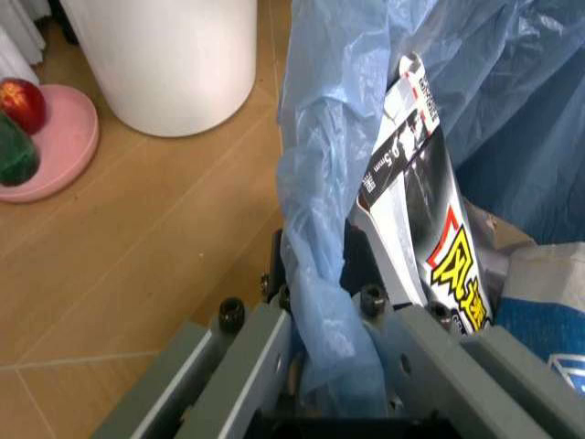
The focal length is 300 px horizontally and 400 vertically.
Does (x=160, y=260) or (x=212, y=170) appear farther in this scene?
(x=212, y=170)

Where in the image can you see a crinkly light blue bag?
(320, 183)

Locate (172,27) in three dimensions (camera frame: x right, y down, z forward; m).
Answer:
(-0.188, -0.228, 0.469)

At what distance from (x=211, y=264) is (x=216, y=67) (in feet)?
0.890

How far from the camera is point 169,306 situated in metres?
0.483

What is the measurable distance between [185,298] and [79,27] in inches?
15.09

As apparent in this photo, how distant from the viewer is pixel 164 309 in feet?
1.577

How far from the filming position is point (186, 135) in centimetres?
62.8

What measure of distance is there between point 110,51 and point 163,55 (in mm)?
92

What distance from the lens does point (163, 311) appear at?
0.480 meters

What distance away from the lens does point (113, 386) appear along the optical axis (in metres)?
0.431

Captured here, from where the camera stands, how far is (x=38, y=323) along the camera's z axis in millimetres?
457

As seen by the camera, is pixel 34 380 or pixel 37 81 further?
pixel 37 81

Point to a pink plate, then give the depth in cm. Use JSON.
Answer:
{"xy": [54, 147], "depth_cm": 56.4}

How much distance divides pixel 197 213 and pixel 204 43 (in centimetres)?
22.3

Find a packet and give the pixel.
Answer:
[430,248]

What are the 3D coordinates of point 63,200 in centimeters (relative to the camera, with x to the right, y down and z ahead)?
(-41.8, -2.8, 54.4)

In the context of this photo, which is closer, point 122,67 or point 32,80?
point 122,67

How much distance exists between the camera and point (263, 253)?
0.534m

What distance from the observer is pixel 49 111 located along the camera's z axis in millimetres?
598
